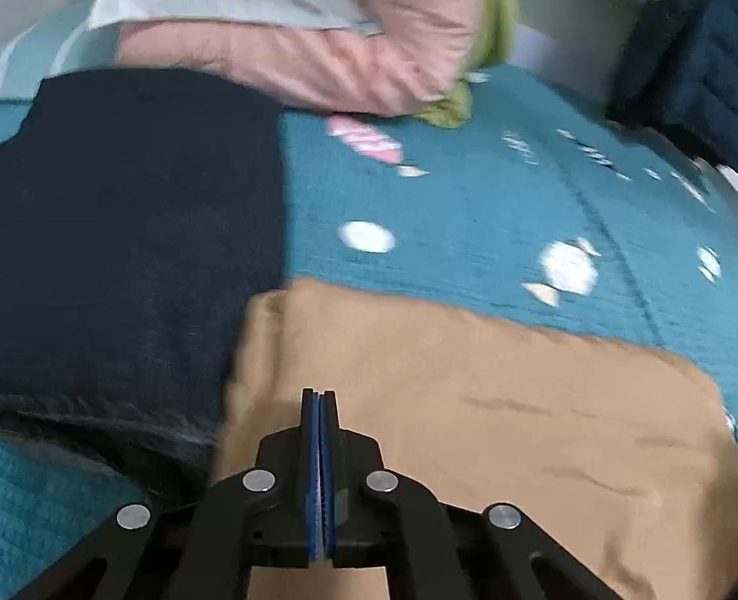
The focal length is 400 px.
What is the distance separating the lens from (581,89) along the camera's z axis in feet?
3.221

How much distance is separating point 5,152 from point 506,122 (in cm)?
71.2

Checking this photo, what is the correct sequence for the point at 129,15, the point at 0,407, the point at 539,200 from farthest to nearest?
the point at 539,200 → the point at 129,15 → the point at 0,407

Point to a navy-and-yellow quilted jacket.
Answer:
(702,55)

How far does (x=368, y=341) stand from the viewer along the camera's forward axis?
184 mm

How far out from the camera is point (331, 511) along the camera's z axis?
7.2cm

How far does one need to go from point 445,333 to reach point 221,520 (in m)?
0.160

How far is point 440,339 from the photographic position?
0.658 ft

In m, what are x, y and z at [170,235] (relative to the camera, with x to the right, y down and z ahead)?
(-0.102, -0.034, 0.186)

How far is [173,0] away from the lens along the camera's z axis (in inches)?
12.66

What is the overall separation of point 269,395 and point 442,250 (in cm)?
24.8

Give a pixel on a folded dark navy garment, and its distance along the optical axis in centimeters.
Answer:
(106, 247), 17.1 centimeters

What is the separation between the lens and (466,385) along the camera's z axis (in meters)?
0.192

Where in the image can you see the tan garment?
(507, 403)

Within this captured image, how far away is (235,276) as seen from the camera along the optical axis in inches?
7.55

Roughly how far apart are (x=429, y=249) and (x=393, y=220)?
4.4 centimetres

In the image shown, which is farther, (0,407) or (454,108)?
(454,108)

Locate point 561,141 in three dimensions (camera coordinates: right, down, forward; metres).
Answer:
(0.379, -0.300, 0.657)

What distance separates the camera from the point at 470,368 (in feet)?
0.650

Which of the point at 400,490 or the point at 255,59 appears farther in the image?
the point at 255,59
